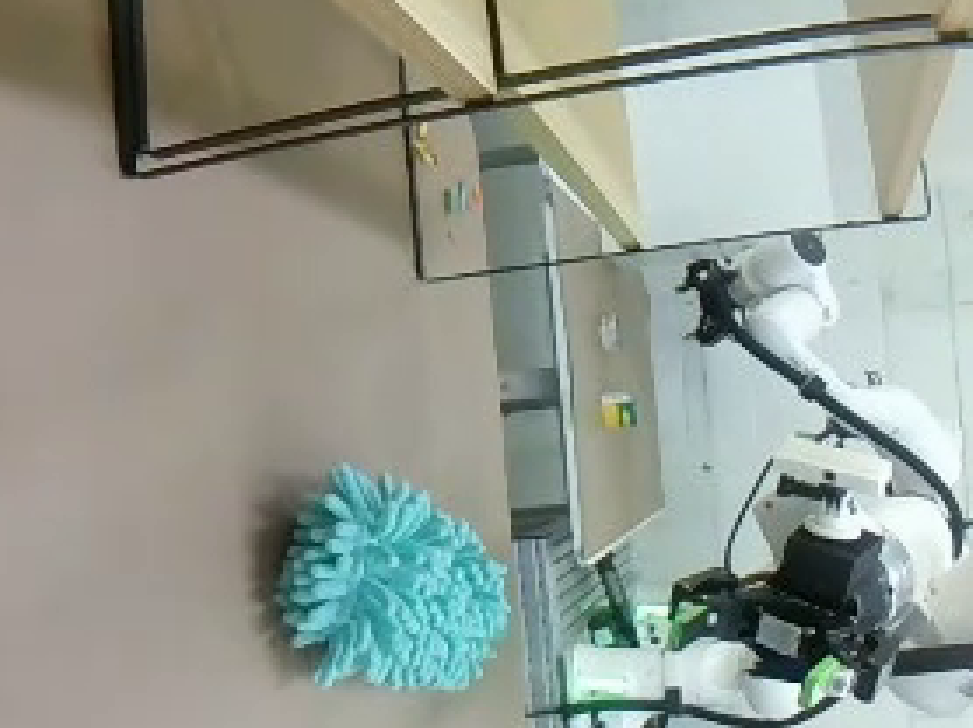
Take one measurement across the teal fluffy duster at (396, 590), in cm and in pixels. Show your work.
True size ≈ 10.8 cm
Edge pixels: (370, 679), (425, 495)
Size in pixels = √((425 - 370)² + (679 - 495)²) = 192 px
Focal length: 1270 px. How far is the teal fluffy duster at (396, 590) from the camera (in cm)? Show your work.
Distance from the camera = focal length × true size / size in pixels = 1270 × 10.8 / 192 = 71.4 cm
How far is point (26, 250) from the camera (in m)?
0.443
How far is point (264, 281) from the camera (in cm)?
63.6
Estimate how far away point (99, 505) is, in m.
0.476
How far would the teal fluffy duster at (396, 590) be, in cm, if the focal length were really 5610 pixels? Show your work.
Distance from the camera = focal length × true size / size in pixels = 5610 × 10.8 / 192 = 315.6 cm
